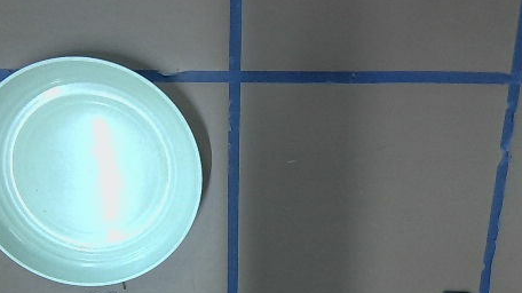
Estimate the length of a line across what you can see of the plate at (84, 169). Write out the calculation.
Actual size: about 19.7 cm
Opposite edges: (82, 57), (82, 284)
Size in pixels = 284 - 57 = 227 px
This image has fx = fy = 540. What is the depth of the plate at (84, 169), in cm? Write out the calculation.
Depth = focal length * actual size / size in pixels = 540 * 19.7 / 227 = 46.9 cm
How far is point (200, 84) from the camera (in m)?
0.453
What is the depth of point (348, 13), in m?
0.439
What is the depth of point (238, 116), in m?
0.461
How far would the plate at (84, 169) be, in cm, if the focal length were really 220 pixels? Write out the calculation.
Depth = focal length * actual size / size in pixels = 220 * 19.7 / 227 = 19.1 cm
